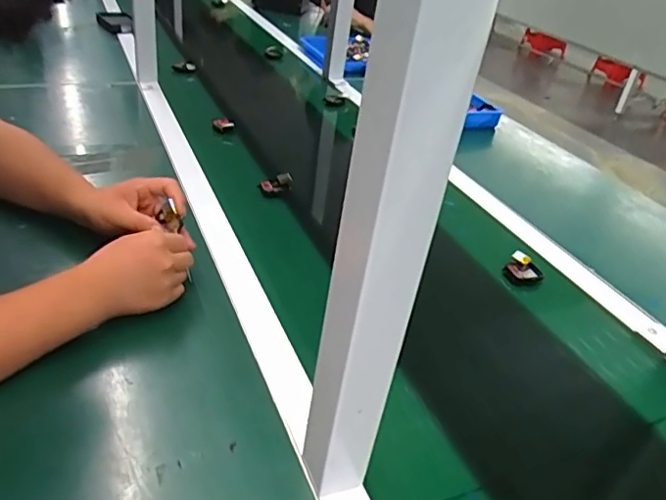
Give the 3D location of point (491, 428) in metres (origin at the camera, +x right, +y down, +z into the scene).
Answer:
(0.192, 0.218, 0.685)

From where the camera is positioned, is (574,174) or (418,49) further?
(574,174)

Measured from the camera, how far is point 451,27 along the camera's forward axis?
0.806 feet

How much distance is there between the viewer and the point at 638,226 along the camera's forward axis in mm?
901

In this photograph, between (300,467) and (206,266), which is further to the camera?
(206,266)

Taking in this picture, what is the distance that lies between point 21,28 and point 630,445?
2.676 ft

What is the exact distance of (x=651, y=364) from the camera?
25.40 inches

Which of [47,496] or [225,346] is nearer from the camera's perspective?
[47,496]

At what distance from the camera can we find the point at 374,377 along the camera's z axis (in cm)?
37.6

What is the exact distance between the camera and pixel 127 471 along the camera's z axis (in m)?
0.43

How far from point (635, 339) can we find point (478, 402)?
0.20 m

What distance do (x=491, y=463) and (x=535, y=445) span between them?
0.06 meters

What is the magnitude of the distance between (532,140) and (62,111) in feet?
3.02

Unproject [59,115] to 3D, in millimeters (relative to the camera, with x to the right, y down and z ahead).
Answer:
(-494, -243, 967)

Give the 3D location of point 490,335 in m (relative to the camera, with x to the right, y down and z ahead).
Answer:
(0.191, 0.105, 0.687)

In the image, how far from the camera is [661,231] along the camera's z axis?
2.947 ft

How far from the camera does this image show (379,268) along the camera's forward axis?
32.6 cm

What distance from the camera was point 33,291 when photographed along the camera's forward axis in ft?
1.62

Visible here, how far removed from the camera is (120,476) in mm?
426

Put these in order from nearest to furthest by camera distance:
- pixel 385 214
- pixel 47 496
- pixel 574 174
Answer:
1. pixel 385 214
2. pixel 47 496
3. pixel 574 174

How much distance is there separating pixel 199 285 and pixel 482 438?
15.68 inches

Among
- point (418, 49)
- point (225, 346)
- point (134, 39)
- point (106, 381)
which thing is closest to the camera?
point (418, 49)

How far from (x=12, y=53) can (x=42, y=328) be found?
3.087 feet
